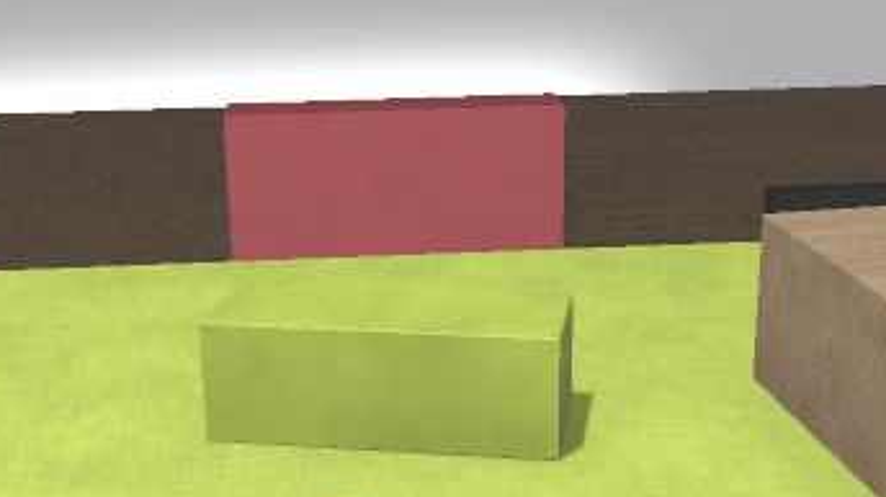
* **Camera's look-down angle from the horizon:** 16 degrees
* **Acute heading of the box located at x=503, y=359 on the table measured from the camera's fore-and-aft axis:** 80 degrees
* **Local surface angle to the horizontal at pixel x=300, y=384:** 90 degrees
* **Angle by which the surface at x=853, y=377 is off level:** 90 degrees
